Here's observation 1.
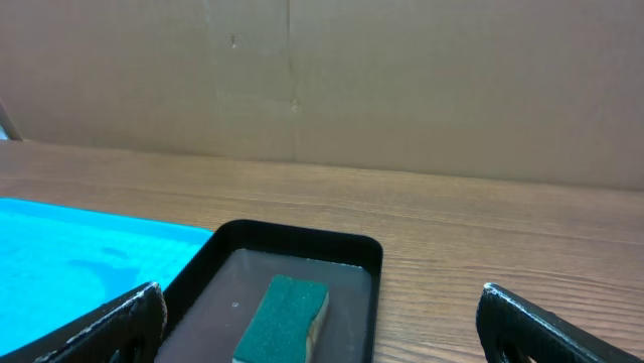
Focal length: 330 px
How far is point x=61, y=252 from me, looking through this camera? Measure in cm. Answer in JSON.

{"estimate_cm": 39.3}

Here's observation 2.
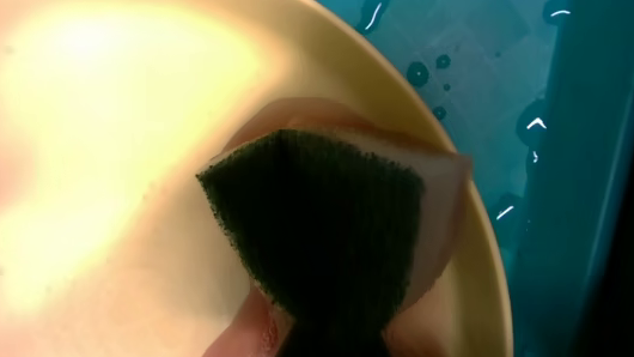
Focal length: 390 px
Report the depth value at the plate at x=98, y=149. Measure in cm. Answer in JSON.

{"estimate_cm": 10.6}

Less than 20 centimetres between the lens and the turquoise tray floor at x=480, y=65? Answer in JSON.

{"estimate": true}

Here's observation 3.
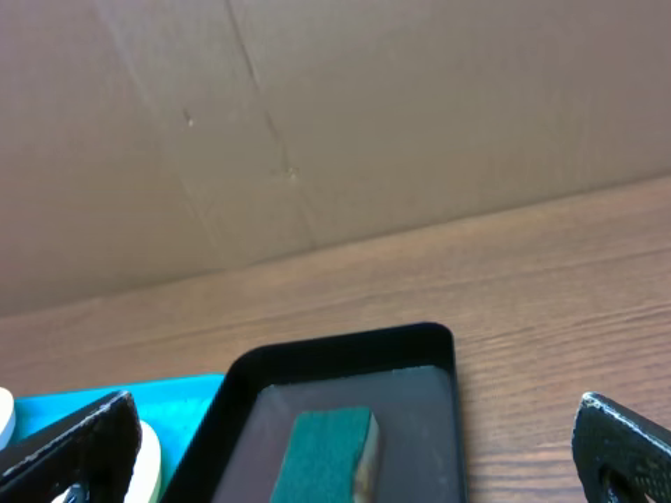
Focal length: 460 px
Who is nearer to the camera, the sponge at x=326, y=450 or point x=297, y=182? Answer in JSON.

{"estimate": "sponge at x=326, y=450"}

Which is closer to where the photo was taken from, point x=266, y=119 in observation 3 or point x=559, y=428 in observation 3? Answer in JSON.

{"estimate": "point x=559, y=428 in observation 3"}

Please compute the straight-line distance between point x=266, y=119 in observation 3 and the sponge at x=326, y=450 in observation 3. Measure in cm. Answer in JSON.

{"estimate_cm": 42.2}

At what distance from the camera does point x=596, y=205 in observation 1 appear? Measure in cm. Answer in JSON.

{"estimate_cm": 50.6}

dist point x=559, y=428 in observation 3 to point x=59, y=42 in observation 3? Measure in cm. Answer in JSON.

{"estimate_cm": 67.3}

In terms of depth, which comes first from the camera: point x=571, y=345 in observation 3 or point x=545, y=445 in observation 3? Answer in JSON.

{"estimate": "point x=545, y=445 in observation 3"}

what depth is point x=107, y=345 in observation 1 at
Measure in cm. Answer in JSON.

{"estimate_cm": 7.1}

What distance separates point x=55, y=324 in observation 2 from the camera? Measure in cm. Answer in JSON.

{"estimate_cm": 11.3}

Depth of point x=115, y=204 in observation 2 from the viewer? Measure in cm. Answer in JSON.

{"estimate_cm": 10.7}

